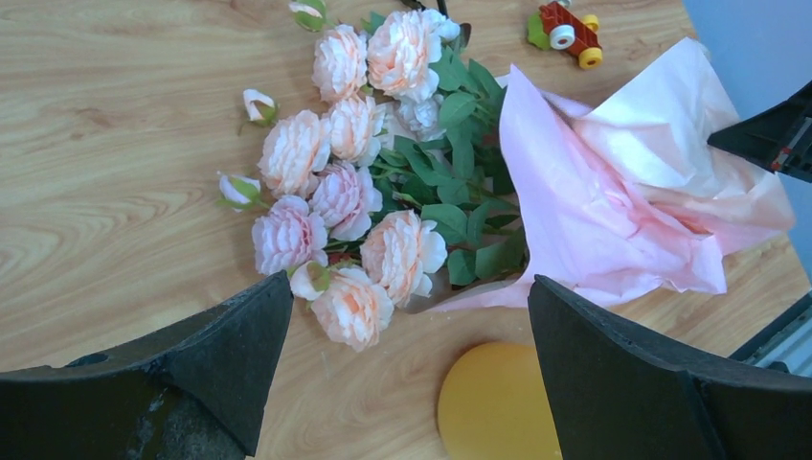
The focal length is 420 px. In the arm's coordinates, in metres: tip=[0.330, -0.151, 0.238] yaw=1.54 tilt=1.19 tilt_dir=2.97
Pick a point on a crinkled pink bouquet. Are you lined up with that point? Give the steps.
Crinkled pink bouquet: pixel (379, 191)
Spot straight below the gripper: (327, 316)
Error right in the image ≈ 0.037 m
Error up in the image ≈ 0.106 m
Image right, in the arm's axes = (cos(yaw), sin(yaw)) = (cos(1.54), sin(1.54)) = (0.031, 1.000)
Image up, in the arm's axes = (-sin(yaw), cos(yaw)) = (-1.000, 0.031)
Move = error right · image right + error up · image up = 0.037 · (0.031, 1.000) + 0.106 · (-1.000, 0.031) = (-0.105, 0.040) m
New position = tip + move = (0.330, -0.151) + (-0.105, 0.040) = (0.225, -0.111) m
Length of the move = √((-0.105)² + 0.040²) = 0.112 m
Lined up (within 0.02 m)? 0.112 ≥ 0.02, so no
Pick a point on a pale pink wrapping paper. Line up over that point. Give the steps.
Pale pink wrapping paper: pixel (621, 176)
Spot straight below the gripper: (327, 316)
Error right in the image ≈ 0.305 m
Error up in the image ≈ 0.158 m
Image right, in the arm's axes = (cos(yaw), sin(yaw)) = (cos(1.54), sin(1.54)) = (0.031, 1.000)
Image up, in the arm's axes = (-sin(yaw), cos(yaw)) = (-1.000, 0.031)
Move = error right · image right + error up · image up = 0.305 · (0.031, 1.000) + 0.158 · (-1.000, 0.031) = (-0.149, 0.310) m
New position = tip + move = (0.330, -0.151) + (-0.149, 0.310) = (0.181, 0.159) m
Length of the move = √((-0.149)² + 0.310²) = 0.344 m
Lined up already (within 0.02 m)? 0.344 ≥ 0.02, so no
